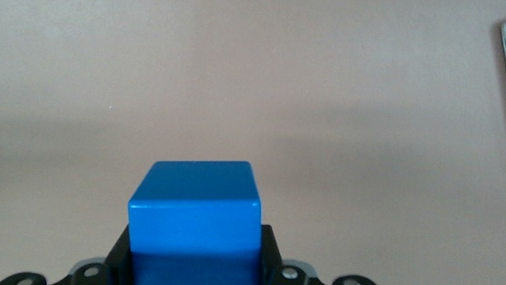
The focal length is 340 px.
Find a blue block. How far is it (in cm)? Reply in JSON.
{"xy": [193, 210], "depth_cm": 12.3}
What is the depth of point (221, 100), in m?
0.472
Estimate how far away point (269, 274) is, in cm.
11.8
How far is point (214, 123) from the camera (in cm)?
47.9
